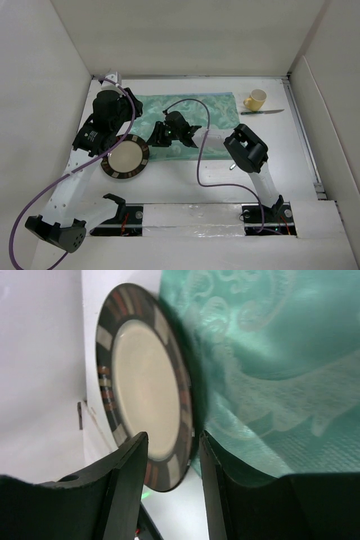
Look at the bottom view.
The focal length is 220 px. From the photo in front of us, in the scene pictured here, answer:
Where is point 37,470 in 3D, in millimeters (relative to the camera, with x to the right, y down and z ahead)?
(-394, 175, 602)

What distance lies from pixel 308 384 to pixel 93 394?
17.04 inches

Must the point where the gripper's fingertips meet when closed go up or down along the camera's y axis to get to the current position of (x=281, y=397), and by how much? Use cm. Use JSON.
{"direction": "up", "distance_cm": 2.5}

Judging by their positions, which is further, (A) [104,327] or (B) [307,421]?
(A) [104,327]

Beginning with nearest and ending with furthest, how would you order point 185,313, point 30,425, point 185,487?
point 185,313 < point 185,487 < point 30,425

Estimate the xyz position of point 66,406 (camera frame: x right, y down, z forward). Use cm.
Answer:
(-28.4, 0.1, 54.5)

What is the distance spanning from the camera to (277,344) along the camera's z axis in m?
0.124

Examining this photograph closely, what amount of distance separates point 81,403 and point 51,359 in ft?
0.446

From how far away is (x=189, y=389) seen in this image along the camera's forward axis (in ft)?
0.543

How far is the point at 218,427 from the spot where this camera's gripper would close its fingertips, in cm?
4.5

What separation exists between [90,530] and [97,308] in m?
0.349

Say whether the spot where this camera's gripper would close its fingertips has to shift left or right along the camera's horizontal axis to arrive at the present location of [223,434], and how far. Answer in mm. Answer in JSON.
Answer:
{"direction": "right", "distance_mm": 39}

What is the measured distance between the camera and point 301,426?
12.3cm

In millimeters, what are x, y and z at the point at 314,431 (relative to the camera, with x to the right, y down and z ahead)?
(72, 13, 118)

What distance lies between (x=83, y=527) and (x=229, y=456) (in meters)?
0.063

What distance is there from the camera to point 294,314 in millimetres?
112

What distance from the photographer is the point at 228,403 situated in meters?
0.163

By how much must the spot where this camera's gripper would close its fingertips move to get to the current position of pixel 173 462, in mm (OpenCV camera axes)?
(-2, 38, 79)

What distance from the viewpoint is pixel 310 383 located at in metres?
0.114

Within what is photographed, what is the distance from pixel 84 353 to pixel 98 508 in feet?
1.619

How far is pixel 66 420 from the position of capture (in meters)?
0.566

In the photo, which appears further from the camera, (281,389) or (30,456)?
(30,456)

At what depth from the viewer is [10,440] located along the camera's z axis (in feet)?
1.668

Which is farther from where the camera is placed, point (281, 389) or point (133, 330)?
point (133, 330)

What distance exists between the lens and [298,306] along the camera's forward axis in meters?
0.110

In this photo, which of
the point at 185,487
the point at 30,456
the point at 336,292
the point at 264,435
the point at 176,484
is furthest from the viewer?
the point at 30,456

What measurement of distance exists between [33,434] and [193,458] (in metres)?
0.492
